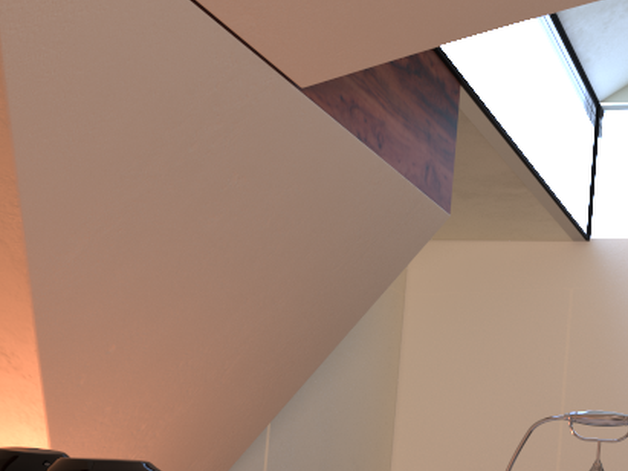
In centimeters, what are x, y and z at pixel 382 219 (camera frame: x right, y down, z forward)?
(17, -4, 333)

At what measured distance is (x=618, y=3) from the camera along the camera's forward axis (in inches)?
206

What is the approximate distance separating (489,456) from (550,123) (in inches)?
60.7

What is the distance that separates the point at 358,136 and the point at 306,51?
19.7 inches

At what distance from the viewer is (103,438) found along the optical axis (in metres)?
2.95

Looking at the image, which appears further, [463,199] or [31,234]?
[463,199]

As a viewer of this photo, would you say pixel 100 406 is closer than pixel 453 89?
Yes

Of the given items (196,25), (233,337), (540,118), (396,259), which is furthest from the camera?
(540,118)

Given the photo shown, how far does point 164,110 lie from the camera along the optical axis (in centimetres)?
227

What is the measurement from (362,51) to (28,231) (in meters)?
0.74

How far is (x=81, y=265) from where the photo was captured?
2.39m

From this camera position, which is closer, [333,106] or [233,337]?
[333,106]

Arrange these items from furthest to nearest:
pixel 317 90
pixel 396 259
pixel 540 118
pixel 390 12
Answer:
1. pixel 540 118
2. pixel 396 259
3. pixel 317 90
4. pixel 390 12

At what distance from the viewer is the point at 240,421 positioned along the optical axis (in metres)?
3.55

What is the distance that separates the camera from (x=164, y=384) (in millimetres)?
3008

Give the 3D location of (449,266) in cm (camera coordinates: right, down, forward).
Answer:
(61, 15, 618)

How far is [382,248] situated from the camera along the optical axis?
3469 millimetres

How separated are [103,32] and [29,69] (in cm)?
13

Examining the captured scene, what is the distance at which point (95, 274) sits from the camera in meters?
2.45

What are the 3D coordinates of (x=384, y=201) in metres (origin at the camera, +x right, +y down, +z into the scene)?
(0.17, -0.08, 3.26)

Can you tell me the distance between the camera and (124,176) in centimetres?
230

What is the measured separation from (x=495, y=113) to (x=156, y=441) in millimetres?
1735

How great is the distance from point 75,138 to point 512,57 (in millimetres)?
2704
